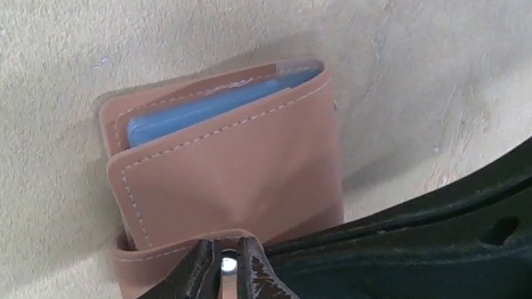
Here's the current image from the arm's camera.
**Question:** How far should I advance the hand so its fingertips are level with the card holder at pixel (234,177)? Reply in plain English.
**Answer:** Roughly 1.8 centimeters.

